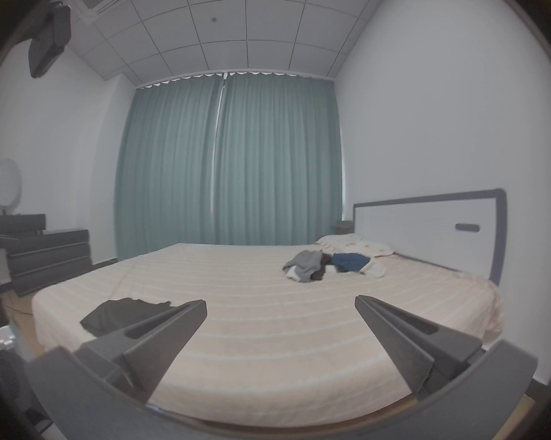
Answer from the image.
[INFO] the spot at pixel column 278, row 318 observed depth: 435 millimetres
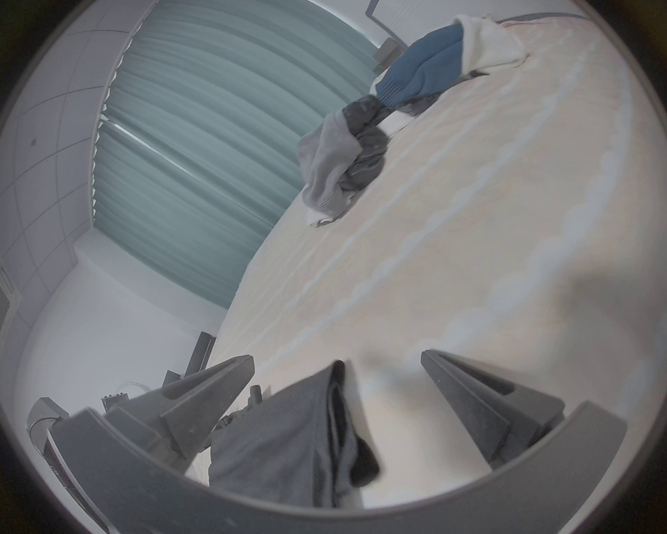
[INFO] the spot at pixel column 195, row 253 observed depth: 1730 millimetres
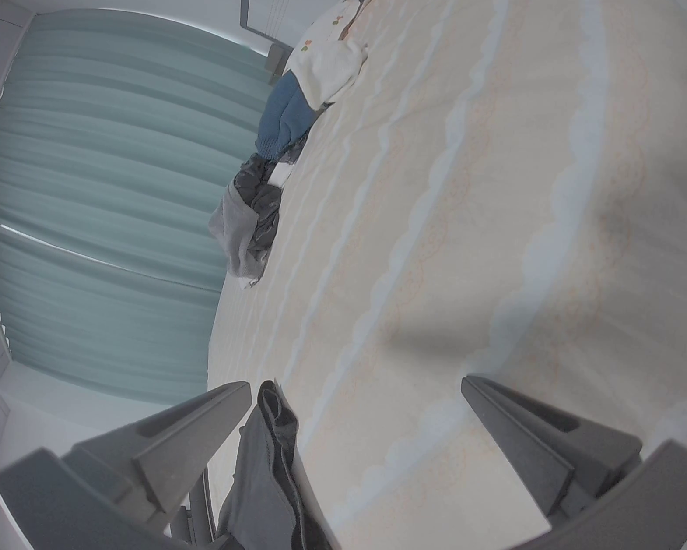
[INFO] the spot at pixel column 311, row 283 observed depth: 235 millimetres
